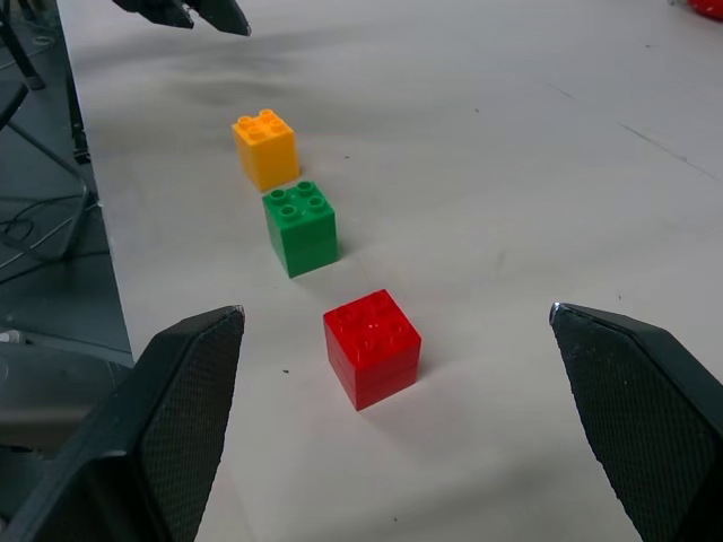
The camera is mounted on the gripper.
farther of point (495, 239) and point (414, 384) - point (495, 239)
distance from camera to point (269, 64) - 42 cm
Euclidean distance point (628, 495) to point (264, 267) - 20 cm
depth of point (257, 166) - 28 cm
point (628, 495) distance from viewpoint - 7 cm
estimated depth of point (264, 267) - 25 cm
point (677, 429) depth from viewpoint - 6 cm
